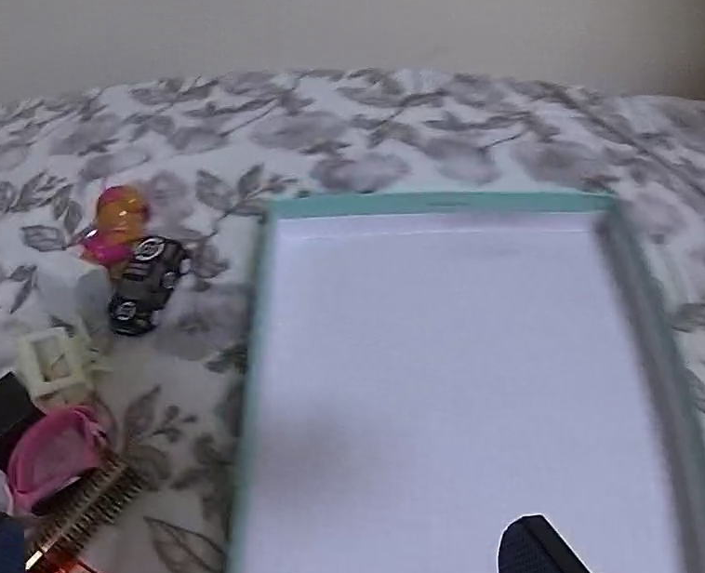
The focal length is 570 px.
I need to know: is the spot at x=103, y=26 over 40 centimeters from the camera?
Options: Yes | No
Yes
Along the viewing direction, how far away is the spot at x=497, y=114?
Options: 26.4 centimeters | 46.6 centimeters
46.6 centimeters
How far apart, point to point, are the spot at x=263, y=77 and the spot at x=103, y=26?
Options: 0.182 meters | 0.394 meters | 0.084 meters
0.182 meters
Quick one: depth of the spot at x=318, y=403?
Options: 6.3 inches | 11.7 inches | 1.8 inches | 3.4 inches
11.7 inches
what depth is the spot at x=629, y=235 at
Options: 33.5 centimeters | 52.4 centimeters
33.5 centimeters
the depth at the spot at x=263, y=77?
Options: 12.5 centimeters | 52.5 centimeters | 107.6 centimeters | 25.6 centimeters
52.5 centimeters
